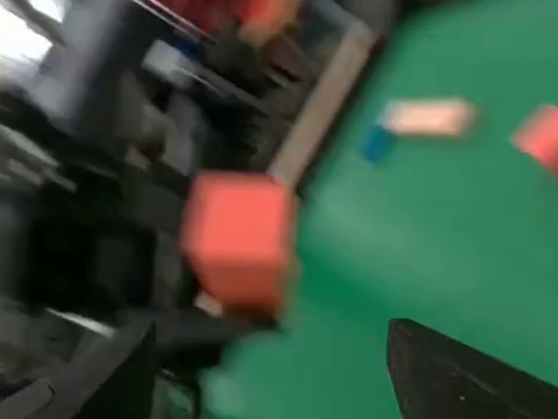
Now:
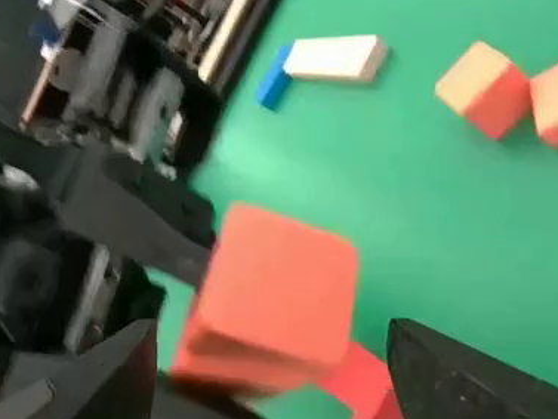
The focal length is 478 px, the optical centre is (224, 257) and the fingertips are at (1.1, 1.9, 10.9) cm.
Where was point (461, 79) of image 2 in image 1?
[537, 134]
